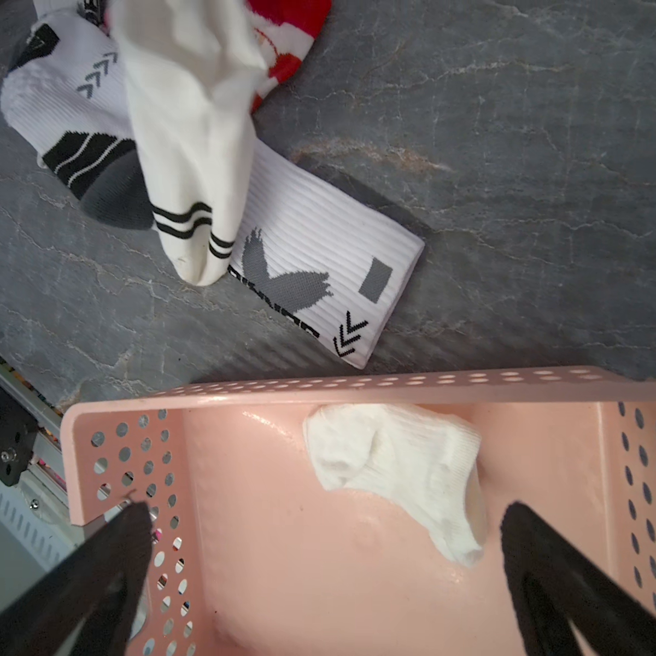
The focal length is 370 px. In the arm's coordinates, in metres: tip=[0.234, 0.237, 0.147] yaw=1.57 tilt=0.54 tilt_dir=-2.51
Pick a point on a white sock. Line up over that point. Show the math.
White sock: at (398, 452)
Going straight down, the gripper lands at: (390, 415)
Offset right in the image ≈ 0.003 m
Offset up in the image ≈ -0.019 m
Image right, in the arm's axes = (cos(yaw), sin(yaw)) = (cos(1.57), sin(1.57)) = (0.001, 1.000)
Image up, in the arm's axes = (-sin(yaw), cos(yaw)) = (-1.000, 0.001)
Move = offset right · image right + offset up · image up = 0.003 · (0.001, 1.000) + (-0.019) · (-1.000, 0.001) = (0.019, 0.003) m
Goal = tip + move = (0.234, 0.237) + (0.019, 0.003) = (0.253, 0.240) m
Length of the move = √(0.019² + 0.003²) = 0.019 m
Lined up before moving (within 0.02 m)? 0.019 < 0.02, so yes
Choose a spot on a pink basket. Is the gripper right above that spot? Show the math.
Pink basket: at (288, 568)
Going straight down, the gripper lands at: (390, 415)
Offset right in the image ≈ -0.075 m
Offset up in the image ≈ -0.115 m
Image right, in the arm's axes = (cos(yaw), sin(yaw)) = (cos(1.57), sin(1.57)) = (0.001, 1.000)
Image up, in the arm's axes = (-sin(yaw), cos(yaw)) = (-1.000, 0.001)
Move = offset right · image right + offset up · image up = -0.075 · (0.001, 1.000) + (-0.115) · (-1.000, 0.001) = (0.115, -0.075) m
Goal = tip + move = (0.234, 0.237) + (0.115, -0.075) = (0.349, 0.162) m
Length of the move = √(0.115² + (-0.075)²) = 0.137 m
Lined up (within 0.02 m)? 0.137 ≥ 0.02, so no
